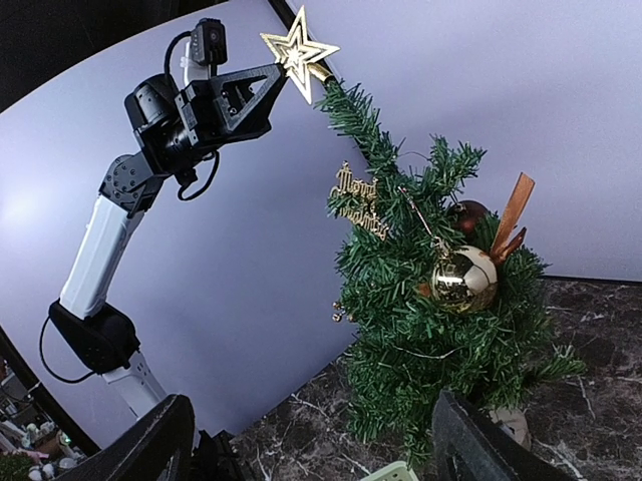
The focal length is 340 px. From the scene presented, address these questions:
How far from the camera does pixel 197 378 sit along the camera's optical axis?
71.6 cm

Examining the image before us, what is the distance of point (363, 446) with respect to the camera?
1.660 feet

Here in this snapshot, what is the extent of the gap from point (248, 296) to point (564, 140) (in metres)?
0.719

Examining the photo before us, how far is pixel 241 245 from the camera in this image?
76.8cm

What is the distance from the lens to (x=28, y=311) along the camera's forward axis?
55.7 cm

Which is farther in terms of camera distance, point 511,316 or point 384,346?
point 384,346

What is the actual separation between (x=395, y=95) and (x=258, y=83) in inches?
18.41

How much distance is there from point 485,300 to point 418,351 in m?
0.086

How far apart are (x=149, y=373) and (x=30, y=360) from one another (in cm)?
38.0

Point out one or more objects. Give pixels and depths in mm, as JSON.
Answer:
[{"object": "brown ribbon", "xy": [514, 213], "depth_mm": 220}, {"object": "gold ball", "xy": [464, 278], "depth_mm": 203}]

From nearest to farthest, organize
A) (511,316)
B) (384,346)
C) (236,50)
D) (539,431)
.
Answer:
(511,316), (384,346), (539,431), (236,50)

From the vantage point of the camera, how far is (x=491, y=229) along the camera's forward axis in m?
0.248

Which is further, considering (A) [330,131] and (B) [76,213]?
(A) [330,131]

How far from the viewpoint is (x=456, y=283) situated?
0.205m

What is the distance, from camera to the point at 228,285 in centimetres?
75.4

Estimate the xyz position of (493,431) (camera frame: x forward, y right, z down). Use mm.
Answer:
(67, 44, 46)

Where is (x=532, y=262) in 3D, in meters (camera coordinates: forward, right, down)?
(0.230, 0.172, 0.016)

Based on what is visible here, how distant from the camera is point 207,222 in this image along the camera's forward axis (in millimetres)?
735
